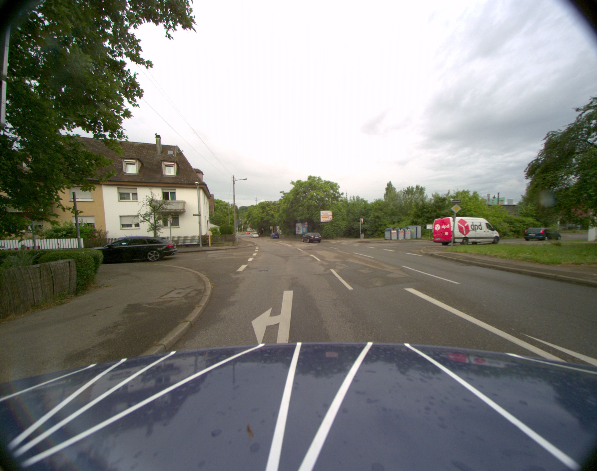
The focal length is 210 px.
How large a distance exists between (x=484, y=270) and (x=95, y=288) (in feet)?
45.6

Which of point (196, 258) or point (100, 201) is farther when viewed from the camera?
point (100, 201)

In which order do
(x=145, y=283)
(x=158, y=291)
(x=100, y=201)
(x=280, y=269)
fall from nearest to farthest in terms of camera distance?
(x=158, y=291)
(x=145, y=283)
(x=280, y=269)
(x=100, y=201)

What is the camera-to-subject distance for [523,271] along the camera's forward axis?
304 inches

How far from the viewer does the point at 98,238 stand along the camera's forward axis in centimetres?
1928

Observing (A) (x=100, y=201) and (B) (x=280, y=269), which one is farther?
(A) (x=100, y=201)

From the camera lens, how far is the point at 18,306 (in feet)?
12.5

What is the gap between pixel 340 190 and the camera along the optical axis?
3674 centimetres

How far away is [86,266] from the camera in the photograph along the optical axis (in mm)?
5225

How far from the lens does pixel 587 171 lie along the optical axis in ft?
30.6

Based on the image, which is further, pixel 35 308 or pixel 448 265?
pixel 448 265

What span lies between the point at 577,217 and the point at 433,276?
9.52 meters

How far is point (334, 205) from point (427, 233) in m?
14.8

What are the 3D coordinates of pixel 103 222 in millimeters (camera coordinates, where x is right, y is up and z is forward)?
(-19537, 1497, 20885)

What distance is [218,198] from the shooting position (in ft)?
248

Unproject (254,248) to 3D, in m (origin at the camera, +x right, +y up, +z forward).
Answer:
(-4.51, -1.12, 21.02)

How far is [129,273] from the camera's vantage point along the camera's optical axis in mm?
8669

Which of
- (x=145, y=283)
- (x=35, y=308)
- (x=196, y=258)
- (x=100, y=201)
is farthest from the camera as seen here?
(x=100, y=201)

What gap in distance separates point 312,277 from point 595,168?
43.5ft

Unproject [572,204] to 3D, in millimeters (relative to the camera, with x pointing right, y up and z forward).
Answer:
(12720, 1548, 9771)

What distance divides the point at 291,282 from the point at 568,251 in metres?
13.5

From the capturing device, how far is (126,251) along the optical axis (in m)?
11.8

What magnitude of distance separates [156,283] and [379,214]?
34.7m
